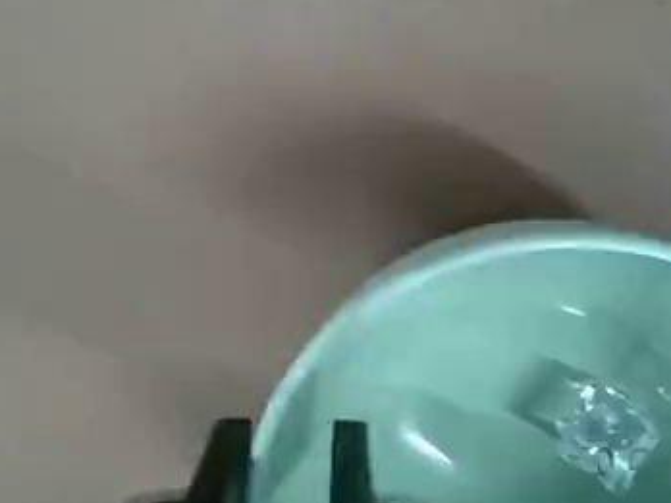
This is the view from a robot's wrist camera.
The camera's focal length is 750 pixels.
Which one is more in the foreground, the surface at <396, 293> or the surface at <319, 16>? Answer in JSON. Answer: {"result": "surface at <396, 293>"}
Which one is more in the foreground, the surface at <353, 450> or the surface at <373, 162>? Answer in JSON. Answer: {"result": "surface at <353, 450>"}
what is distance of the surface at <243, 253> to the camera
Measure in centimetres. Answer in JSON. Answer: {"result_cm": 19.0}
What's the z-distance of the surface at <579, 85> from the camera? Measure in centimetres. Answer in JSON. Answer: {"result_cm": 17.2}
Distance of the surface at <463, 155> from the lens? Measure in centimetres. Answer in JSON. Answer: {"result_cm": 17.9}
